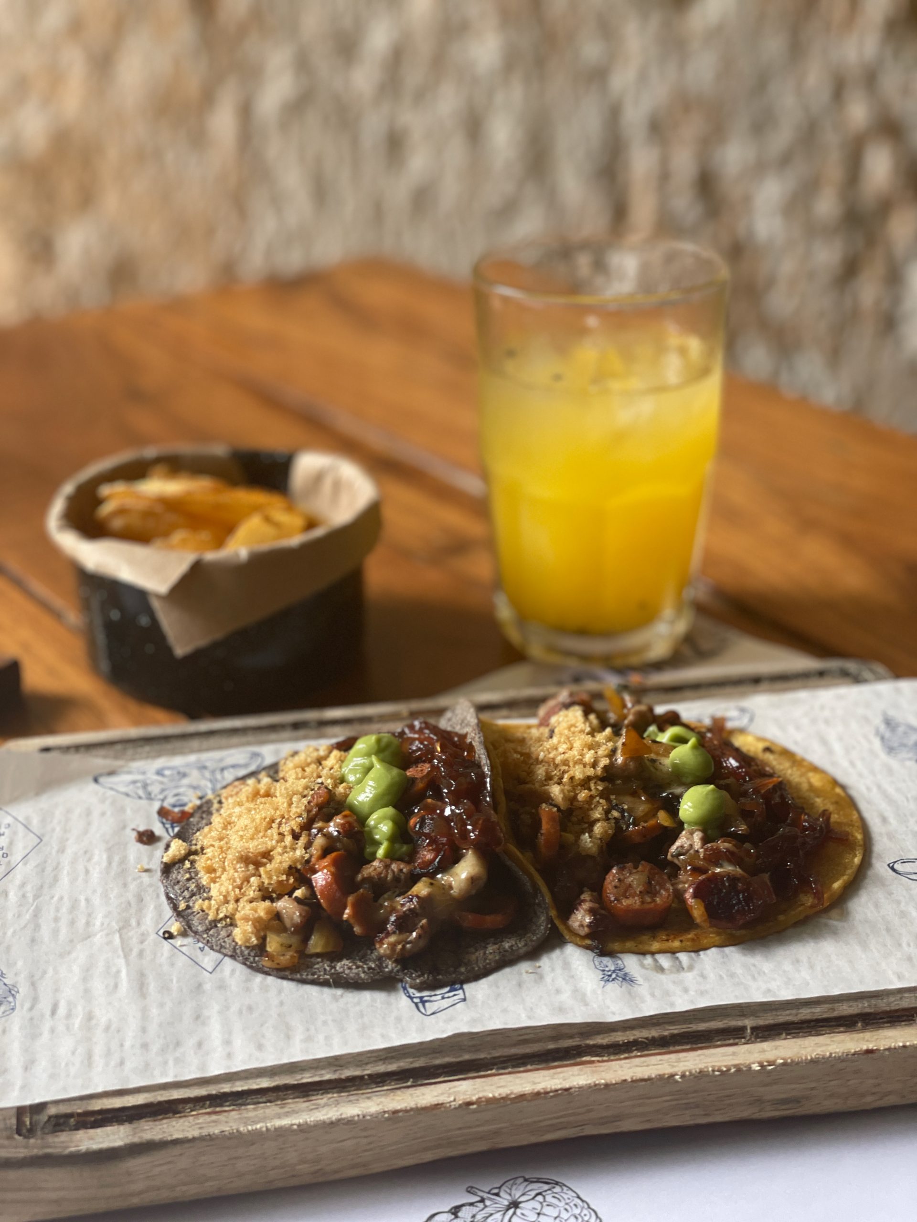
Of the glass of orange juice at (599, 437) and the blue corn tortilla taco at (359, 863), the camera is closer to the blue corn tortilla taco.
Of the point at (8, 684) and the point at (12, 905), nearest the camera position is the point at (12, 905).
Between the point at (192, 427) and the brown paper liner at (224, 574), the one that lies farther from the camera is the point at (192, 427).
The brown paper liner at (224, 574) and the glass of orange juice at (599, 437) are 13.9 cm apart.
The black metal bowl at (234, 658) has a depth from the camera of 63.4 cm.
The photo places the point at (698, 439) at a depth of 66.7 cm.
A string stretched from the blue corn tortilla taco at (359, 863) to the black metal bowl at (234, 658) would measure 13.2 cm.
